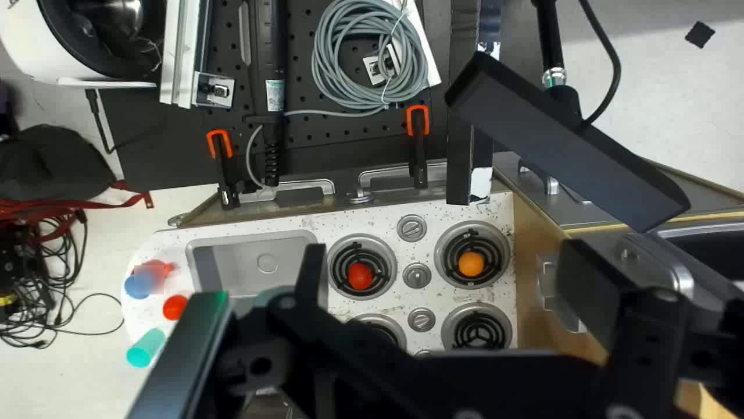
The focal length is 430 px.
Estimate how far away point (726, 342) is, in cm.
10.0
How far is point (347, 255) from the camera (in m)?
0.769
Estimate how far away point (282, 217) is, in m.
0.765
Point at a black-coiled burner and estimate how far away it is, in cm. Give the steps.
Position in the image: (352, 255)
Opposite edges: (333, 258), (385, 284)
Apparent size = √((385 - 333)² + (284 - 258)²) = 58 px
Physical size ≈ 10.6 cm
Depth = focal length × physical size / apparent size = 430 × 10.6 / 58 = 78.6 cm
